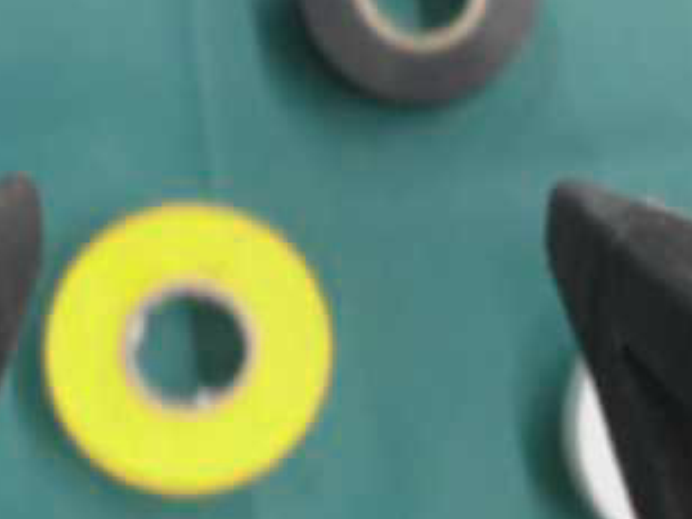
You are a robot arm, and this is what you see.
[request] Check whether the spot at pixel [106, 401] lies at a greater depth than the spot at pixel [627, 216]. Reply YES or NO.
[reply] YES
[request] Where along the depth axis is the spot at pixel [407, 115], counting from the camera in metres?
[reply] Roughly 0.414 metres
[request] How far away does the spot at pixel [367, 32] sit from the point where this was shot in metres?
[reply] Roughly 0.398 metres
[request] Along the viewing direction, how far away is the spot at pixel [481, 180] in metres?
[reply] Roughly 0.414 metres
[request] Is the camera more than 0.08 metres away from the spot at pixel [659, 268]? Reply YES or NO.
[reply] YES
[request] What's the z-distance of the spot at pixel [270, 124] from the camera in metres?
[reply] Roughly 0.410 metres
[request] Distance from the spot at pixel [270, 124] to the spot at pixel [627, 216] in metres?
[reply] Roughly 0.270 metres
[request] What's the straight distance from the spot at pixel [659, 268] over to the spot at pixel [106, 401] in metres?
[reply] Roughly 0.269 metres
